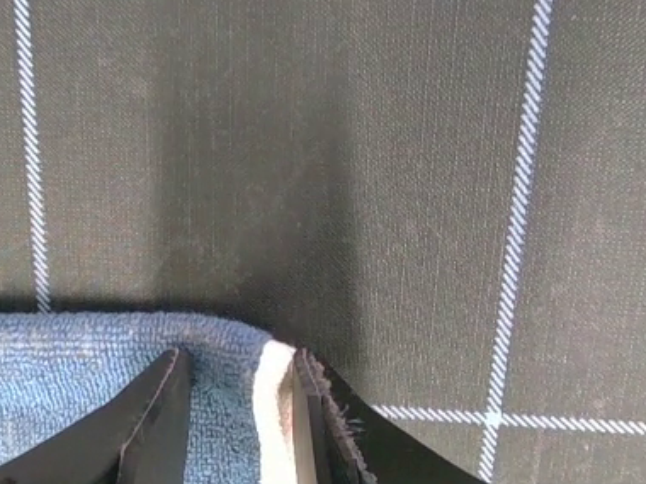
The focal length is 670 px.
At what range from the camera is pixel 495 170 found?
5.53 inches

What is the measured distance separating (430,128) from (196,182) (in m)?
0.050

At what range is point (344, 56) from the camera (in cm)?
13.7

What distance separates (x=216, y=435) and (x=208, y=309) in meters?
0.029

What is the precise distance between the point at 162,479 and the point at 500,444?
3.28 inches

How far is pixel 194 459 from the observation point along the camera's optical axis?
0.152 metres

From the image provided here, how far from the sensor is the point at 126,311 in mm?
150

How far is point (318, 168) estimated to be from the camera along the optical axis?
0.142 metres

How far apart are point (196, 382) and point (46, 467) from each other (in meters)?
0.072

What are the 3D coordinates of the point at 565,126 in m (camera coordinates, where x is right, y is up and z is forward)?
(0.047, 0.022, 0.138)

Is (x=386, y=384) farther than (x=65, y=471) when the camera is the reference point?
Yes

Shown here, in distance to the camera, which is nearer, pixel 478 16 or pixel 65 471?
pixel 65 471

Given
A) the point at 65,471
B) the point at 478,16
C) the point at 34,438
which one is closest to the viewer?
the point at 65,471

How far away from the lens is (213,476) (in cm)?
15.3

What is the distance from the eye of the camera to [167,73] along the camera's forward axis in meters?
0.139

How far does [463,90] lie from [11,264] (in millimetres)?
106

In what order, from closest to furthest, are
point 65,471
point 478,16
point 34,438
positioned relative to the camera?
point 65,471
point 478,16
point 34,438

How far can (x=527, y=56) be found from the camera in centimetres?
13.6

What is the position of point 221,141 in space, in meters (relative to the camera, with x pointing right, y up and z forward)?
(-0.022, 0.021, 0.141)

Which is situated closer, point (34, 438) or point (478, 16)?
point (478, 16)

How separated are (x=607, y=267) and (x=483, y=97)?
0.044m

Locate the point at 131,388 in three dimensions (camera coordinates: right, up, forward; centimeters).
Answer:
(-3.3, -2.5, 11.2)

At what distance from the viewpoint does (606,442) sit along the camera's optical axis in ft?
0.498
